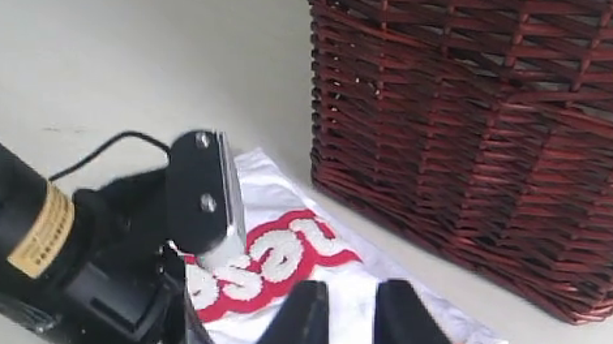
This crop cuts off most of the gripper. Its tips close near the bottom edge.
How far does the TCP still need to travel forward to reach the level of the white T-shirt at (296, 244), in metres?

approx. 0.382 m

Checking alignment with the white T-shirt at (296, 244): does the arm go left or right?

left

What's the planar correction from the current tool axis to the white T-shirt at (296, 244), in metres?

left: 0.041 m, down: 0.194 m

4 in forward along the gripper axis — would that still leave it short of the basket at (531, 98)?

yes

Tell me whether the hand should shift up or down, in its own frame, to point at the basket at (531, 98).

down

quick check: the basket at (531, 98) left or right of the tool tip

right

